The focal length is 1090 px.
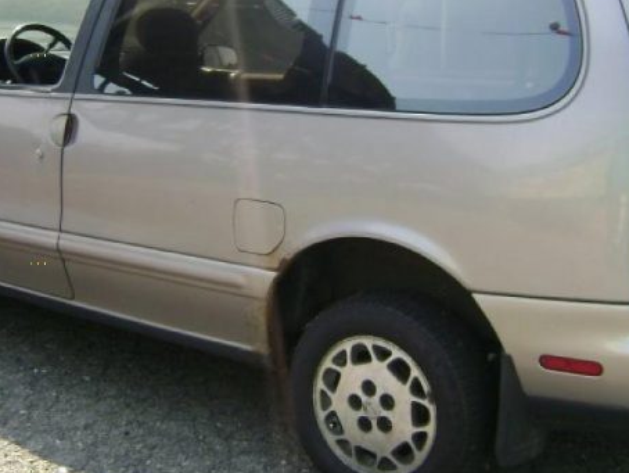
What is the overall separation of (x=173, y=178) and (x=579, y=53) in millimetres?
1441

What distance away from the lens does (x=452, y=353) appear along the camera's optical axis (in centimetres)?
324

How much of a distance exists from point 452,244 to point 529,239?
0.77ft

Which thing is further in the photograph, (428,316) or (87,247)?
(87,247)

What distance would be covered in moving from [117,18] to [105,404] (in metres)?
1.47

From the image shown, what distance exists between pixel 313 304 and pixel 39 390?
128 cm

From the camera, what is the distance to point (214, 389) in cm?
440

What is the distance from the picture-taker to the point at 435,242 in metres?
3.20

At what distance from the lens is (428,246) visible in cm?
321

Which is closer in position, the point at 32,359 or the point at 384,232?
the point at 384,232

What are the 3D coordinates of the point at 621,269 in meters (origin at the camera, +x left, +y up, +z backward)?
(-0.83, -0.09, -2.96)

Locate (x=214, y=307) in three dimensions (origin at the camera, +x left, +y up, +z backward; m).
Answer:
(0.34, -0.24, -3.75)

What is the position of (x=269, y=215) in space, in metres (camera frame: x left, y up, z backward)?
(0.15, 0.07, -3.53)

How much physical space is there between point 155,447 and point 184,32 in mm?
1477

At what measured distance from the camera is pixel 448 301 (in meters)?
3.40

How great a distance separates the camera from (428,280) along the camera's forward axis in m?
3.44

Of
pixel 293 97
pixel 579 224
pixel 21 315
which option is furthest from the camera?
pixel 21 315

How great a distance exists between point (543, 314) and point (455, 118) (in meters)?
0.62

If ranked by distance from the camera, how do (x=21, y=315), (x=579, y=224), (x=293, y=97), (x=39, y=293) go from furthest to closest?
(x=21, y=315), (x=39, y=293), (x=293, y=97), (x=579, y=224)

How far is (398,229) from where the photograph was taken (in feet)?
10.7

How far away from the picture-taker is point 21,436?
389 cm

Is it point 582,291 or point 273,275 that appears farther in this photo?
point 273,275

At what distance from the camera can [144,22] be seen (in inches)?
157
